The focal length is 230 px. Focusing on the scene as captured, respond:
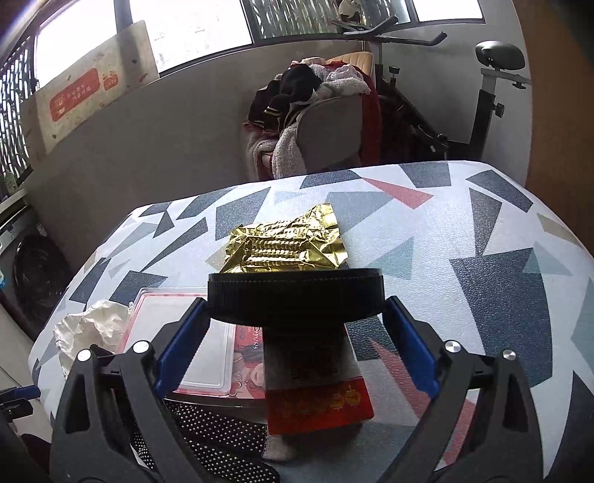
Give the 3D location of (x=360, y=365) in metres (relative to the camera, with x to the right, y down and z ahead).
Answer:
(0.043, 0.087, 0.135)

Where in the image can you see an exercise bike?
(489, 74)

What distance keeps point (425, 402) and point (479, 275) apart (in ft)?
0.413

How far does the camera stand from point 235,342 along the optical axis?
158mm

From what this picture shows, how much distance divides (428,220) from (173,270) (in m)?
0.337

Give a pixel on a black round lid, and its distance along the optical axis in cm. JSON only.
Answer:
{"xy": [295, 294], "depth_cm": 8.2}

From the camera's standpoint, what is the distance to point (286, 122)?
786mm

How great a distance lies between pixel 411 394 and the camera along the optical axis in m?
0.106

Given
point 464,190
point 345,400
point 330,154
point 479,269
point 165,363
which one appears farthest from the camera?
point 330,154

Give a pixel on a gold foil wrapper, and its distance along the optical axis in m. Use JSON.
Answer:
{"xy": [286, 247], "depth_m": 0.226}

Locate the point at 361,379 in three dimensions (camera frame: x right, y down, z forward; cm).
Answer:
(3.6, 8.0, 10.8)

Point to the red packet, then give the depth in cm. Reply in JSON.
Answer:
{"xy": [319, 404], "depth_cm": 9.7}

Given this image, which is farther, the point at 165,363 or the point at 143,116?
the point at 143,116

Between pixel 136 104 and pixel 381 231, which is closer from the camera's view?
pixel 381 231

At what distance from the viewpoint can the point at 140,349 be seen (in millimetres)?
62

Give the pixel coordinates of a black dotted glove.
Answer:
(207, 438)

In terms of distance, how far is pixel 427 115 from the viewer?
0.968 metres

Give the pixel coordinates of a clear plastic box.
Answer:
(211, 362)

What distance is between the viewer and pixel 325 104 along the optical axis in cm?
66.1

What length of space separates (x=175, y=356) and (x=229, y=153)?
1211 millimetres

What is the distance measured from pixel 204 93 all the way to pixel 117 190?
2.284 ft

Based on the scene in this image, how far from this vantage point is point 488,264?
0.535ft

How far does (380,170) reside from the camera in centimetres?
38.5
